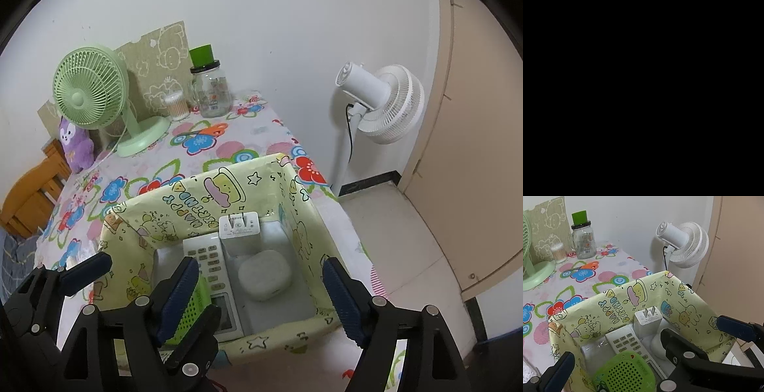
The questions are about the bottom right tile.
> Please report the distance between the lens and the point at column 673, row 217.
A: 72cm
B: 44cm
A: 72cm
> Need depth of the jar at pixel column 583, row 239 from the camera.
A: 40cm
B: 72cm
A: 40cm
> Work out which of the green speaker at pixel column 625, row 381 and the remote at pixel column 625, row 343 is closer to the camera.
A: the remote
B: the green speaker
B: the green speaker
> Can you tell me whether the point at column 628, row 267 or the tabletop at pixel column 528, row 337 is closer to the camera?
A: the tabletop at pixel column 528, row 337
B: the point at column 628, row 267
A: the tabletop at pixel column 528, row 337
